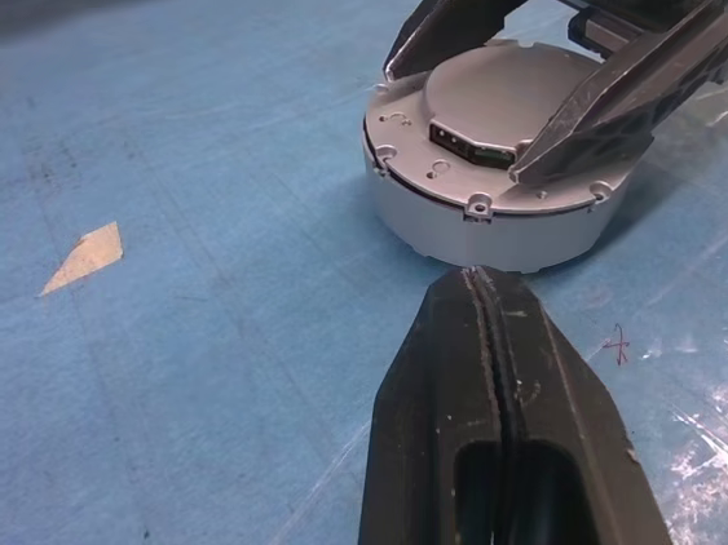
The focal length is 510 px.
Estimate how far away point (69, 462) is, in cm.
13.6
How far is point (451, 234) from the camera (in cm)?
15.2
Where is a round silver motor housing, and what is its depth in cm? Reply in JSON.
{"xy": [446, 131], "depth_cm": 15.3}
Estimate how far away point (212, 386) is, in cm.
14.8
